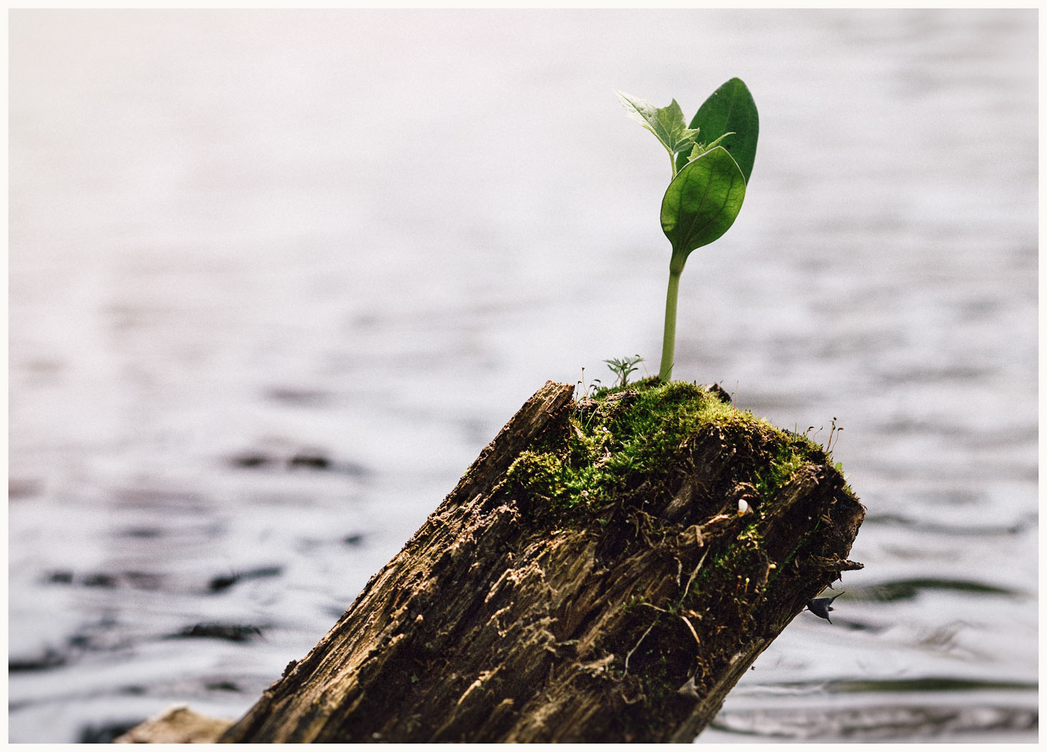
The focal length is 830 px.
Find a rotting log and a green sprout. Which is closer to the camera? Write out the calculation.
Rotting log: pixel (576, 594), depth ≈ 18.7 cm
Green sprout: pixel (701, 179), depth ≈ 21.2 cm
Depths: 18.7 < 21.2
Answer: rotting log
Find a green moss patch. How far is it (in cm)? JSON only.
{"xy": [648, 450], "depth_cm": 19.6}
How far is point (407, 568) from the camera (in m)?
0.20
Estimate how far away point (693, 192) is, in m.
0.21
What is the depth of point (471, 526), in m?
0.20
